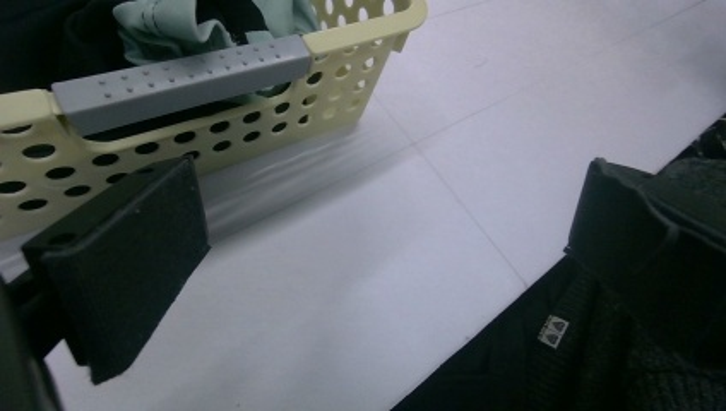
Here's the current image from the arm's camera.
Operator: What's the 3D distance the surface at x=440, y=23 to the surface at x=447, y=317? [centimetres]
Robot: 23.1
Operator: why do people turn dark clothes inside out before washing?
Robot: It helps reduce fading and wear on the outer side.
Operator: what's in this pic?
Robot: A gripper's view of a white surface with a basket of fabric items on one side and dark cloth on the other.
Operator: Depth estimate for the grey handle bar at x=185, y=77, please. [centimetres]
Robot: 11.5
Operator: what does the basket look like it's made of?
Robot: It looks like molded plastic.
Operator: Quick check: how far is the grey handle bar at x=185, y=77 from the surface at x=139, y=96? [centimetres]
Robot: 1.5
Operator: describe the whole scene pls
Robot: A cream basket with round holes and a grey handle sits on a white surface at the upper left, with dark and pale green fabric inside. Two black gripper fingers reach in from the left and right sides. Dark fabric with a small label lies at the lower right.
